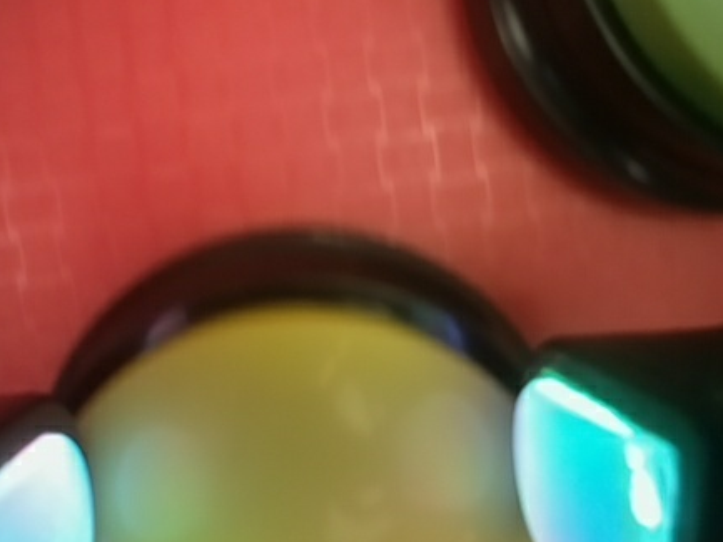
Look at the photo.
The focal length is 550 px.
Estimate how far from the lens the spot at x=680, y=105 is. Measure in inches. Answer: 2.9
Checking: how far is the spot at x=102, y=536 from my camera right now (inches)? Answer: 2.8
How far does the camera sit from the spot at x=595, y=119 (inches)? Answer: 3.2
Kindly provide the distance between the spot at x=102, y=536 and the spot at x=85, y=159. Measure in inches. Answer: 2.3
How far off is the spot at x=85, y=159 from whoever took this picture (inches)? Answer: 3.5
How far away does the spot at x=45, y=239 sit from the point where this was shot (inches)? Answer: 3.5
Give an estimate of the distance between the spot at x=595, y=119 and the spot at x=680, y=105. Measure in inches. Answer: 0.4
